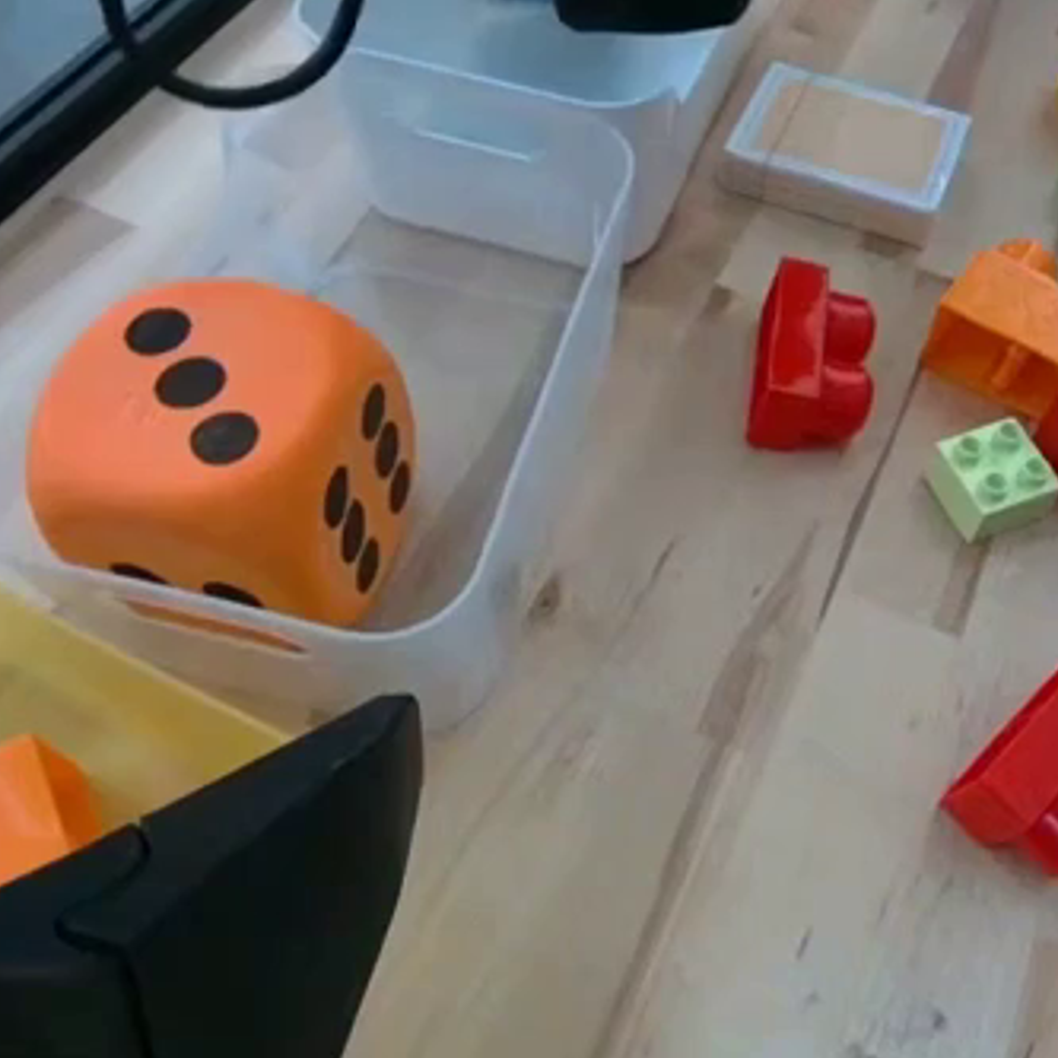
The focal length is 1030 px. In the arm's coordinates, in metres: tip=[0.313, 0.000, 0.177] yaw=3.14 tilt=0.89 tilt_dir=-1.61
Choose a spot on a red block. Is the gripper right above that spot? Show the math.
Red block: pixel (811, 386)
Going straight down, the gripper lands at: (678, 995)
Gap right in the image ≈ 0.045 m
Gap up in the image ≈ 0.186 m
Image right, in the arm's axes = (cos(yaw), sin(yaw)) = (cos(3.14), sin(3.14)) = (-1.000, 0.002)
Image up, in the arm's axes = (-sin(yaw), cos(yaw)) = (-0.002, -1.000)
Move = gap right * image right + gap up * image up = 0.045 * (-1.000, 0.002) + 0.186 * (-0.002, -1.000) = (-0.045, -0.186) m
Goal = tip + move = (0.313, 0.000) + (-0.045, -0.186) = (0.268, -0.186) m
Distance to move = sqrt((-0.045)^2 + (-0.186)^2) = 0.191 m
Lined up (within 0.02 m)? 0.191 >= 0.02, so no
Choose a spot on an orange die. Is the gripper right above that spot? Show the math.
Orange die: pixel (220, 449)
Going straight down, the gripper lands at: (678, 995)
Gap right in the image ≈ -0.118 m
Gap up in the image ≈ 0.115 m
Image right, in the arm's axes = (cos(yaw), sin(yaw)) = (cos(3.14), sin(3.14)) = (-1.000, 0.002)
Image up, in the arm's axes = (-sin(yaw), cos(yaw)) = (-0.002, -1.000)
Move = gap right * image right + gap up * image up = -0.118 * (-1.000, 0.002) + 0.115 * (-0.002, -1.000) = (0.118, -0.115) m
Goal = tip + move = (0.313, 0.000) + (0.118, -0.115) = (0.431, -0.115) m
Distance to move = sqrt(0.118^2 + (-0.115)^2) = 0.165 m
Lined up (within 0.02 m)? 0.165 >= 0.02, so no
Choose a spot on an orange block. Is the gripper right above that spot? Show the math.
Orange block: pixel (1018, 347)
Going straight down, the gripper lands at: (678, 995)
Gap right in the image ≈ 0.120 m
Gap up in the image ≈ 0.207 m
Image right, in the arm's axes = (cos(yaw), sin(yaw)) = (cos(3.14), sin(3.14)) = (-1.000, 0.002)
Image up, in the arm's axes = (-sin(yaw), cos(yaw)) = (-0.002, -1.000)
Move = gap right * image right + gap up * image up = 0.120 * (-1.000, 0.002) + 0.207 * (-0.002, -1.000) = (-0.120, -0.207) m
Goal = tip + move = (0.313, 0.000) + (-0.120, -0.207) = (0.193, -0.207) m
Distance to move = sqrt((-0.120)^2 + (-0.207)^2) = 0.239 m
Lined up (within 0.02 m)? 0.239 >= 0.02, so no
